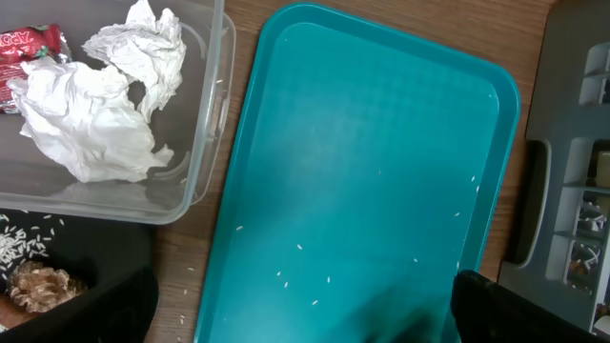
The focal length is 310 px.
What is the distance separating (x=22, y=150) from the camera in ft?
0.895

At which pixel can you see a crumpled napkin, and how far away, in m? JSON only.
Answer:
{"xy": [94, 104], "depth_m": 0.253}

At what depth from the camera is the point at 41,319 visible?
6.1 centimetres

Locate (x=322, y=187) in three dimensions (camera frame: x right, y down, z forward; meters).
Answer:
(0.018, 0.016, 0.331)

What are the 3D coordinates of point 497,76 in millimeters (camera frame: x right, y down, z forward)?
(221, -110, 354)

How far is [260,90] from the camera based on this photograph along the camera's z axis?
0.309 metres

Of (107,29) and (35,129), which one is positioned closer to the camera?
(35,129)

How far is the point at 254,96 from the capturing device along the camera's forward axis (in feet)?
1.003

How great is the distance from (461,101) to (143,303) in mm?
369

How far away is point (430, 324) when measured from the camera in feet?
1.222

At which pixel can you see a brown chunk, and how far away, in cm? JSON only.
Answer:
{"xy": [38, 287], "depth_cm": 27.1}

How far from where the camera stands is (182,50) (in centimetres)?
27.6

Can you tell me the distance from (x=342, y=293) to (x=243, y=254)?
0.120 m

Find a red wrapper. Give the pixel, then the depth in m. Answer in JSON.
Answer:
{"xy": [29, 48], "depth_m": 0.244}

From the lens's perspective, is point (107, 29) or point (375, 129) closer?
point (107, 29)

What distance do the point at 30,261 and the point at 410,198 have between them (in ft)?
1.245

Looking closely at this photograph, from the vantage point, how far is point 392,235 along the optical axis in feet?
1.152

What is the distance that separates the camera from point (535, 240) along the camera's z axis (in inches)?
13.82

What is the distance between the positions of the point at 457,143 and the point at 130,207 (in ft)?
1.110

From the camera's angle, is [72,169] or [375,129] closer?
[72,169]
